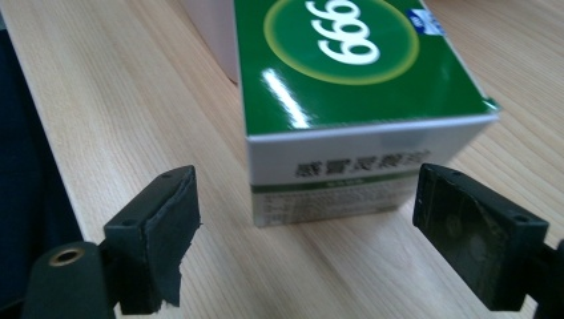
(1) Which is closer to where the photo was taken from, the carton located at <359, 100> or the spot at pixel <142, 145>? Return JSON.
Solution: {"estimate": "carton located at <359, 100>"}
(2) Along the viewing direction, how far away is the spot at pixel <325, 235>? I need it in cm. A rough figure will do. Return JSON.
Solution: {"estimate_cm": 14}
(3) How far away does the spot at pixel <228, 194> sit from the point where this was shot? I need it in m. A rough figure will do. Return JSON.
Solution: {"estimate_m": 0.15}
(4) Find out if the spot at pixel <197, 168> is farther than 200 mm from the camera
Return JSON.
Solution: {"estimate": false}
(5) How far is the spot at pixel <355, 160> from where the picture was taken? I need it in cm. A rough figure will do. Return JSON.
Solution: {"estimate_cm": 10}
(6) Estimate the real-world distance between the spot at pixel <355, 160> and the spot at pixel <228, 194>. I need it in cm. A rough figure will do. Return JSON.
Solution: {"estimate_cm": 7}
